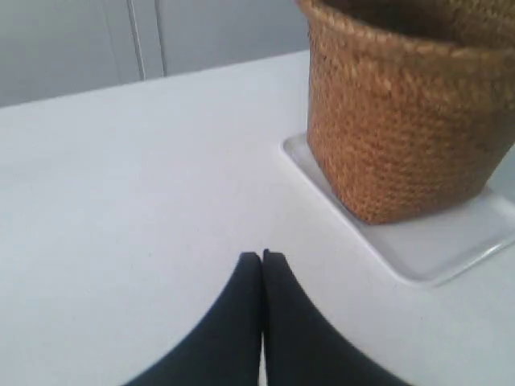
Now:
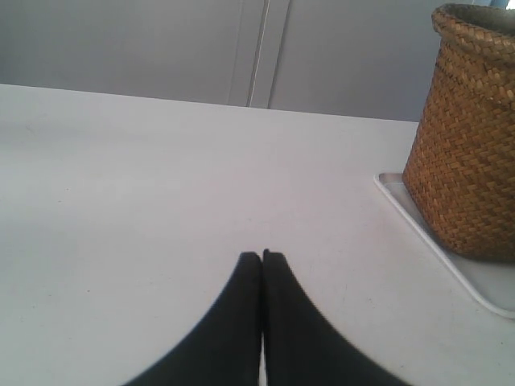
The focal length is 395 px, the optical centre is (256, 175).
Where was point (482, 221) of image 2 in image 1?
[387, 196]
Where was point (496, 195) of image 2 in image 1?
[394, 174]
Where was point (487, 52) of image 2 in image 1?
[352, 45]
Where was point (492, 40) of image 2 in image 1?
[354, 32]
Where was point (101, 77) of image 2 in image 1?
out of view
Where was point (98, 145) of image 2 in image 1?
out of view
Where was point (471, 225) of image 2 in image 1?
[377, 200]
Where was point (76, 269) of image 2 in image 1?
out of view
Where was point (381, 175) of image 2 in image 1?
[285, 143]
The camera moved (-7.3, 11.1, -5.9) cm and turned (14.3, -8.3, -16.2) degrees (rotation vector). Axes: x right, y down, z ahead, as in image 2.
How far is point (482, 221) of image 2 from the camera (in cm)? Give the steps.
In image 1: (387, 196)
Lens distortion: small
Corrected for the turn = (387, 196) rotated by (-14.3, 8.3, 16.2) degrees = (436, 352)
Parallax in y = 352 - 221 = 131 px
Pixels from centre = 352 - 175 = 177 px
Depth = (focal length * move down - pixels from centre * move ahead) / parallax = (395 * 11.1 - 177 * (-5.9)) / 131 = (4384.5 - (-1044.3)) / 131 = 5428.8 / 131 = 41.4 cm
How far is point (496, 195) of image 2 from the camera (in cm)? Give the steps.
In image 1: (394, 174)
Lens distortion: small
Corrected for the turn = (394, 174) rotated by (-14.3, 8.3, 16.2) degrees = (449, 329)
Parallax in y = 329 - 195 = 134 px
Pixels from centre = 329 - 175 = 154 px
Depth = (focal length * move down - pixels from centre * move ahead) / parallax = (395 * 11.1 - 154 * (-5.9)) / 134 = (4384.5 - (-908.6)) / 134 = 5293.1 / 134 = 39.5 cm
